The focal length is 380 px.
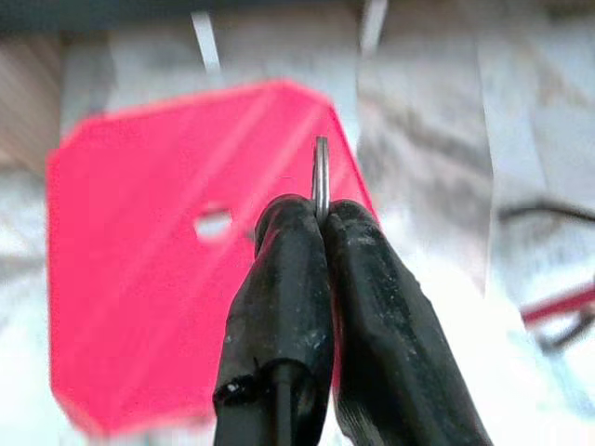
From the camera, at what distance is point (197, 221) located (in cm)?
29.9

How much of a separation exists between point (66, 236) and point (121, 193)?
2.09 inches

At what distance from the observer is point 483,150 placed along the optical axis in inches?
34.28

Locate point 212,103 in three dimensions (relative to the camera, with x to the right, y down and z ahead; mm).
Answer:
(-76, -106, 349)

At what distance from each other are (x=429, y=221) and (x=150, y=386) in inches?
26.64

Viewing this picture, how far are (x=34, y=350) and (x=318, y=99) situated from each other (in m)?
0.686

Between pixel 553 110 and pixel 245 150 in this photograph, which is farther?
pixel 553 110

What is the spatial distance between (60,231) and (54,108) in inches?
28.28

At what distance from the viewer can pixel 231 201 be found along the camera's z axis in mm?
307

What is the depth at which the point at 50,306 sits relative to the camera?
275 millimetres

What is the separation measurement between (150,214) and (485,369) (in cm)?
66.0

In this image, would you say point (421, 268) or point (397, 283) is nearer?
point (397, 283)

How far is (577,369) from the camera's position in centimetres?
67.8

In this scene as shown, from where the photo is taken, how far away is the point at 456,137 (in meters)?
0.883

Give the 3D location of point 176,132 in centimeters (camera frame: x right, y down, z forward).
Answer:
(-10.6, -7.6, 33.5)

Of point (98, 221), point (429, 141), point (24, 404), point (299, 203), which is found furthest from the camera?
point (429, 141)

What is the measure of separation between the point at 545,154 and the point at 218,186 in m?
0.874

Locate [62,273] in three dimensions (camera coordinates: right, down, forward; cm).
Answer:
(-17.6, 4.4, 28.4)

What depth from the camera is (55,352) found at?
0.261m

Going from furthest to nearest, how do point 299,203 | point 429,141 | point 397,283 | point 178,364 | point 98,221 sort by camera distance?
point 429,141, point 98,221, point 178,364, point 299,203, point 397,283

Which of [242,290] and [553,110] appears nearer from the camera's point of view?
[242,290]

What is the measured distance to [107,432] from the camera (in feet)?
0.792

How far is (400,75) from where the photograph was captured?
950 mm
